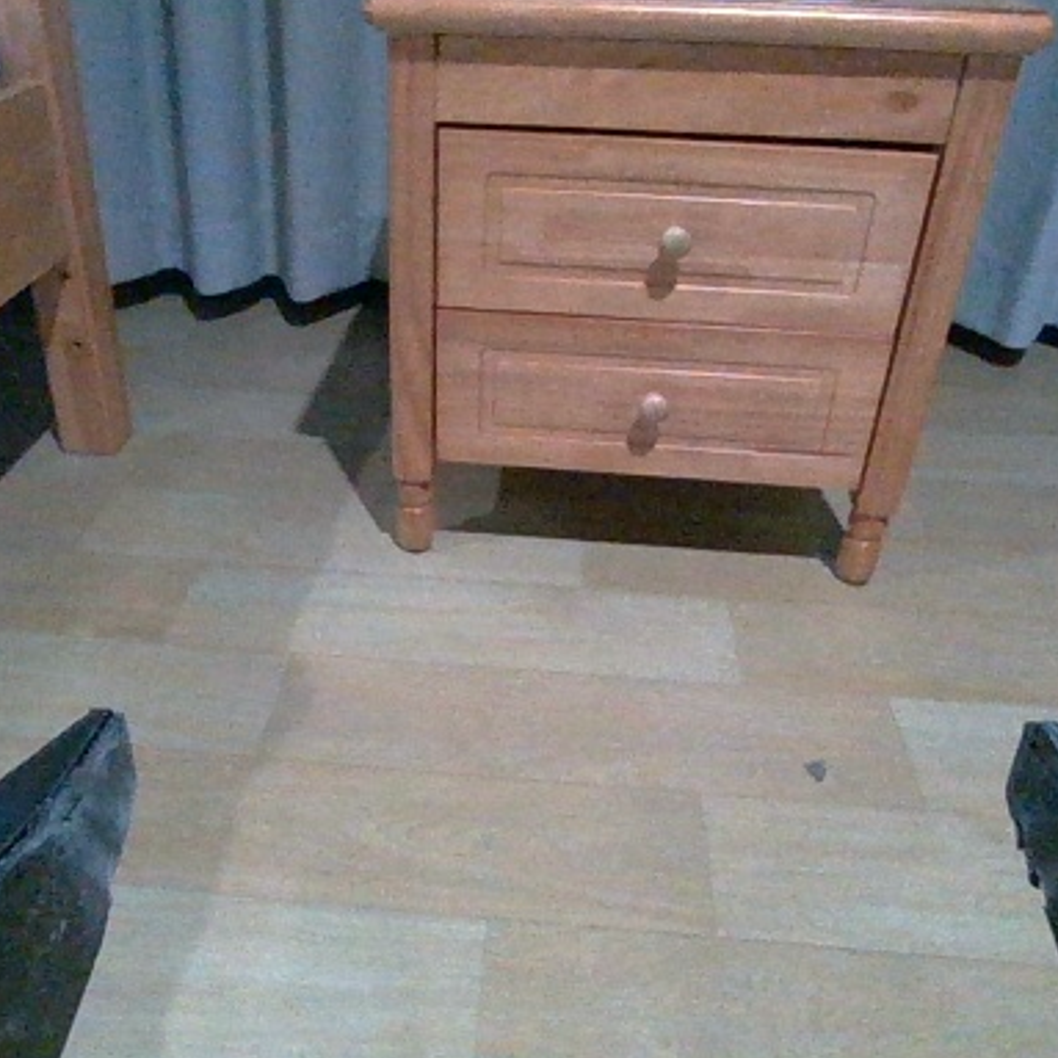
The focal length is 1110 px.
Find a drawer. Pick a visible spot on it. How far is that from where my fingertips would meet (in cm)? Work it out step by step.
Where the fingertips would meet: at (565, 759), depth ≈ 10.2 cm
Drawer: at (796, 236), depth ≈ 82.1 cm
Ahead = object depth - fingertip depth = 82.1 - 10.2 = 71.9 cm
Right of the fingertips ≈ 23.6 cm
Down from the fingertips ≈ -23.8 cm
Total distance = √(ahead² + right² + down²) = √(71.9² + 23.6² + (-23.8)²) = 79.3 cm
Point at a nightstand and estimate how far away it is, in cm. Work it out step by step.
Location: (686, 191)
Edges: (389, 236), (960, 279)
Apparent size = √((960 - 389)² + (279 - 236)²) = 573 px
True size ≈ 42.9 cm
Distance = focal length · true size / apparent size = 1110 · 42.9 / 573 = 83.1 cm
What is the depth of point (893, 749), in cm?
81.5
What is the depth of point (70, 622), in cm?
93.1
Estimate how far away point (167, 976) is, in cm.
63.5
